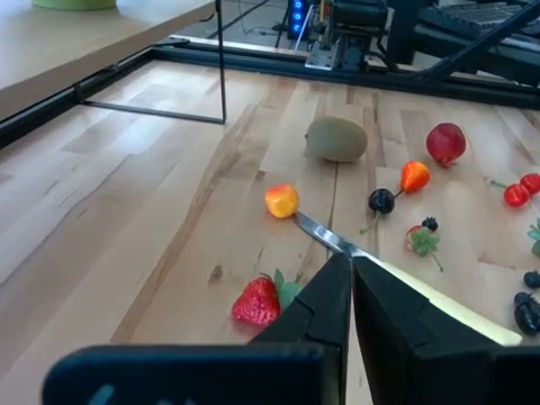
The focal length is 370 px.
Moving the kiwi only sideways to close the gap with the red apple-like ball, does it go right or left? Right
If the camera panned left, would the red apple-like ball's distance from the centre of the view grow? Yes
